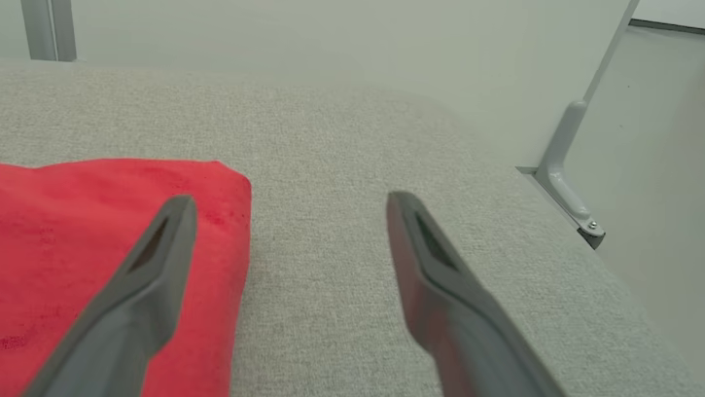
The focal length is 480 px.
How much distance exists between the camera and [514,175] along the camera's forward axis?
1.479 ft

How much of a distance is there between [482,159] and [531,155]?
70.0 centimetres

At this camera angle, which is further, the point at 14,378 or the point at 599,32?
the point at 599,32

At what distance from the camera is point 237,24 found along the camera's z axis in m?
0.774

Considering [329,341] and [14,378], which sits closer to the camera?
[14,378]

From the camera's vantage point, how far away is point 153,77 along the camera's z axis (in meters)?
0.447

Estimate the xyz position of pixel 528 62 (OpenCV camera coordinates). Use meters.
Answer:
(0.330, -0.258, 0.957)

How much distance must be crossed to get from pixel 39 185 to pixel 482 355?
21.5 cm

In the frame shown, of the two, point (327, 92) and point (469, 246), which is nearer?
point (469, 246)

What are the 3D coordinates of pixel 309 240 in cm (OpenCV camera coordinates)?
(-2.6, 2.6, 29.5)

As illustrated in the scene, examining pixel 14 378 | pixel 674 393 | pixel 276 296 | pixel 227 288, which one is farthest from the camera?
pixel 674 393

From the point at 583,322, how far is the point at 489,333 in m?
0.262

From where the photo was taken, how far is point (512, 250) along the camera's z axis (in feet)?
1.130

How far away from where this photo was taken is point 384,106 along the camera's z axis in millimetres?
499

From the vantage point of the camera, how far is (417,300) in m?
0.089

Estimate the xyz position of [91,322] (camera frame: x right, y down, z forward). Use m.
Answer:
(-0.041, 0.020, 0.071)

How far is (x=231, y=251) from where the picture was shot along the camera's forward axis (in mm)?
216

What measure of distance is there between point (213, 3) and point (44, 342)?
2.283 ft

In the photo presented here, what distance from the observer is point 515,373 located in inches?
2.80

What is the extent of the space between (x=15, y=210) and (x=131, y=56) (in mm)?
661

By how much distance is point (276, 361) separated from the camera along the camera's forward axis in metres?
0.229

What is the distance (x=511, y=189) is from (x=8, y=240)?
1.208 feet

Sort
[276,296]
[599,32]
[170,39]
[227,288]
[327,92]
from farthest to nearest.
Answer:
[599,32] > [170,39] > [327,92] > [276,296] > [227,288]
